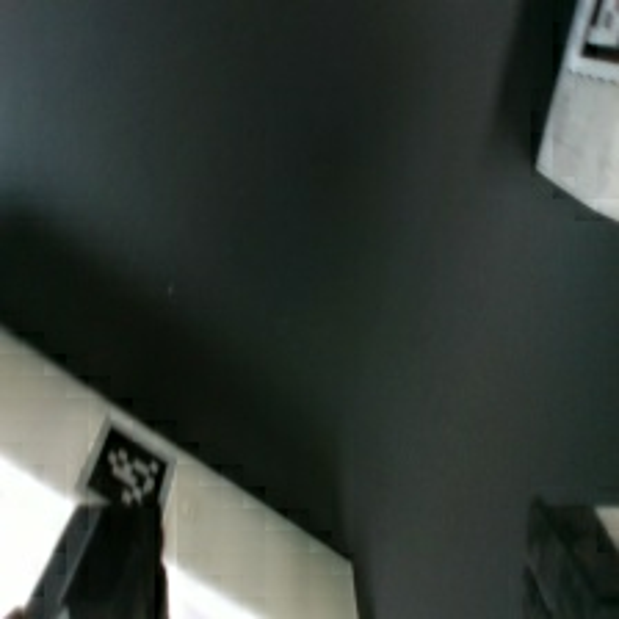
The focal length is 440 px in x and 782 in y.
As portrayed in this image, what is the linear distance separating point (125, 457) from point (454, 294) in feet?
0.371

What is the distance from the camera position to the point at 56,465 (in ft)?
0.410

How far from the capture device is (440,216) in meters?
0.144

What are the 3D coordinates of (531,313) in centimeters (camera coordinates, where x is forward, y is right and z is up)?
(15.3, 7.6, -0.2)

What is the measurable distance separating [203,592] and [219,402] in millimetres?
37

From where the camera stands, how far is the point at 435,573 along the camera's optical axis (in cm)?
17.4

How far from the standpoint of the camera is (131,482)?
0.136m

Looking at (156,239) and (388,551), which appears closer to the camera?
(156,239)

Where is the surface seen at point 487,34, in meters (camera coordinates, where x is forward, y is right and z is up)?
(0.134, 0.053, 0.046)

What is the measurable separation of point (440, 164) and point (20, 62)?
12.9 centimetres

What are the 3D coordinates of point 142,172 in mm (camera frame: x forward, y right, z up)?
(137, -54, 23)

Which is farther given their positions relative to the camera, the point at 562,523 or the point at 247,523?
the point at 247,523

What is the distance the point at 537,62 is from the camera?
0.136 metres

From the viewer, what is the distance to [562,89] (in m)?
0.135

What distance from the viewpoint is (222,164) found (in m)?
0.138

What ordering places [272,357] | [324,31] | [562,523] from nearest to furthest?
1. [562,523]
2. [324,31]
3. [272,357]

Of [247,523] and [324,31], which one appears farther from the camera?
[247,523]

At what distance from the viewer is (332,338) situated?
0.151 meters

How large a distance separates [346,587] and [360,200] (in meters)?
0.081

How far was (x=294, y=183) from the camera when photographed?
0.140 metres

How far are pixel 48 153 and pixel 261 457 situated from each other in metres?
0.088

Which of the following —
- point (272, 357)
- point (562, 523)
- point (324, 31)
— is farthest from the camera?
point (272, 357)

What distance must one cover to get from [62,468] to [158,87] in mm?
68
